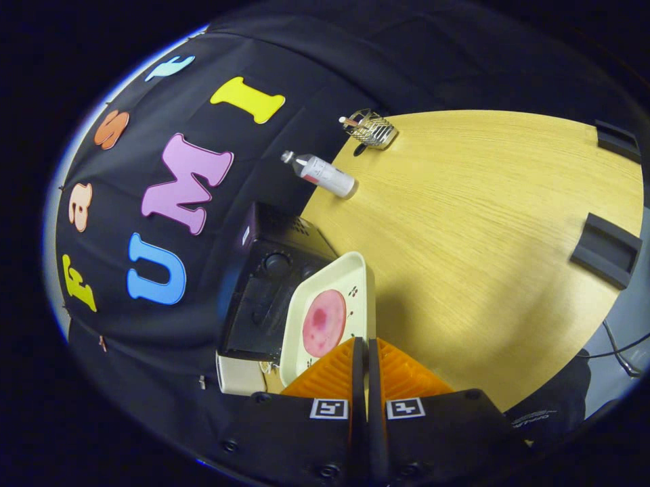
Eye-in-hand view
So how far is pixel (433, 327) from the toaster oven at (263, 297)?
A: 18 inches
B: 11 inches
B
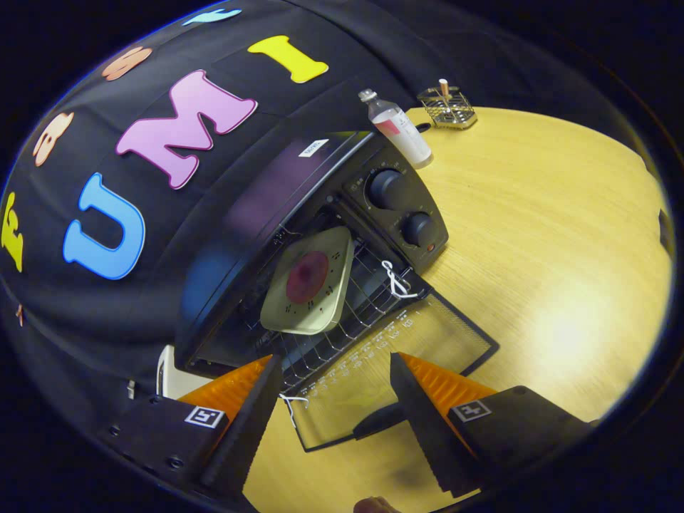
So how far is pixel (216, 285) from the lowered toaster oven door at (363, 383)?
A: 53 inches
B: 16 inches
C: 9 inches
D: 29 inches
C
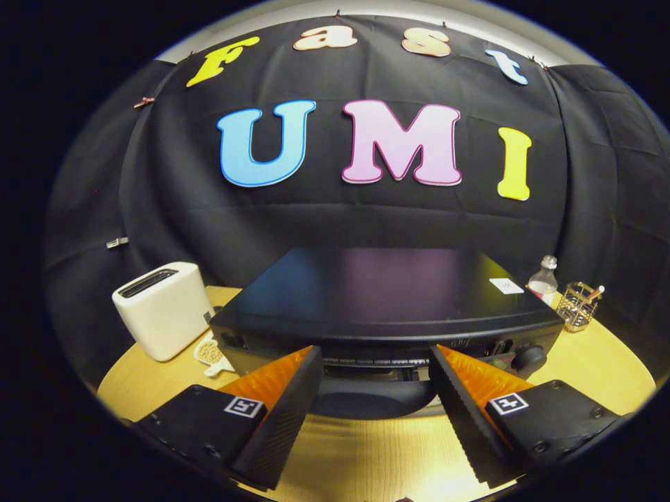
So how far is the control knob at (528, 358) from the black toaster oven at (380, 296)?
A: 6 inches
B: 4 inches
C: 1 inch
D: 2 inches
A
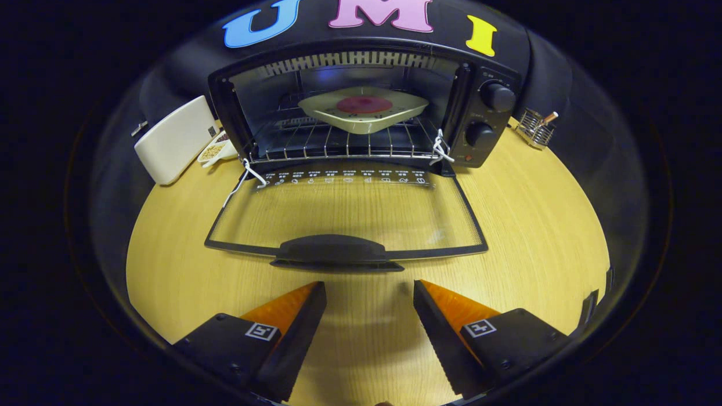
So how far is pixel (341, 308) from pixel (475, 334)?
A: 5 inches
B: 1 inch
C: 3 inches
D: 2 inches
A
